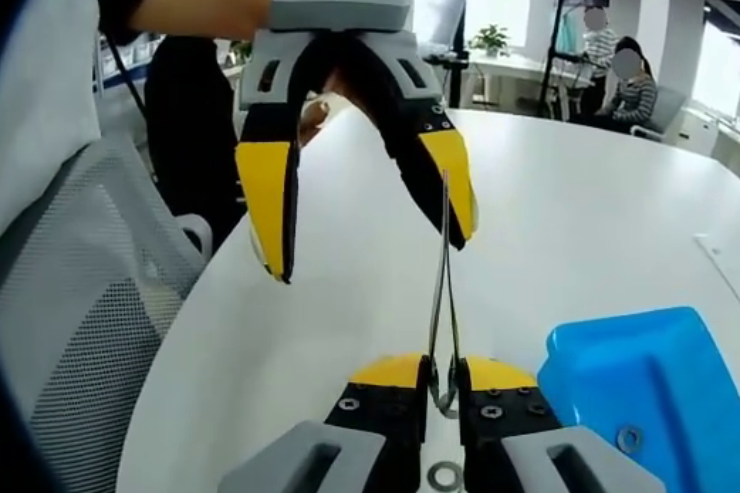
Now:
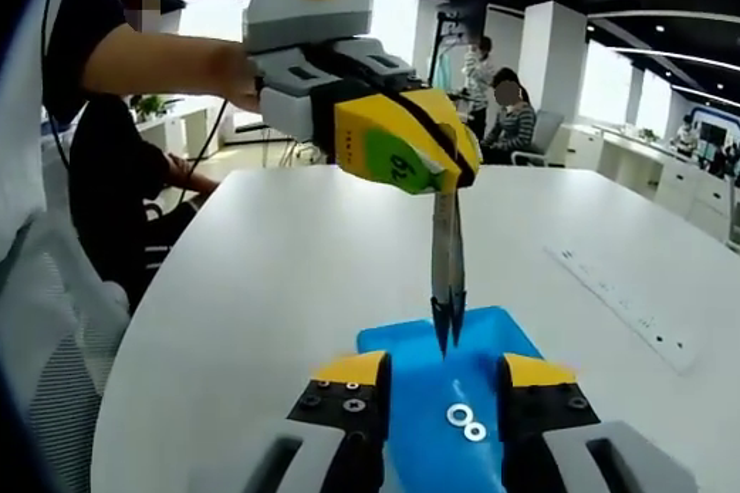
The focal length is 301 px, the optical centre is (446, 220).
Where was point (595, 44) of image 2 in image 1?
[711, 27]
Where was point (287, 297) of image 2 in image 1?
[422, 257]
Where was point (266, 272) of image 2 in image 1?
[393, 220]
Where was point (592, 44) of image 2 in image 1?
[709, 26]
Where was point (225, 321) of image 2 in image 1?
[334, 281]
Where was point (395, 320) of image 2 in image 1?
[559, 303]
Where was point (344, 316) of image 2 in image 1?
[498, 290]
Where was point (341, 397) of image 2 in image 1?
on the gripper
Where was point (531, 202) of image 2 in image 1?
[674, 183]
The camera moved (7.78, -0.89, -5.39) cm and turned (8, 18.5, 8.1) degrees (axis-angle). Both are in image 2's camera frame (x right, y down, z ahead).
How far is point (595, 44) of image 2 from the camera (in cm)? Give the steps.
Same point in image 1: (711, 27)
Lens distortion: too large to triangulate
Depth by eye ≈ 409.8 cm
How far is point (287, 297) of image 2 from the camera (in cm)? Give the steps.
Same point in image 1: (422, 257)
Lens distortion: too large to triangulate
Depth by eye ≈ 28.2 cm
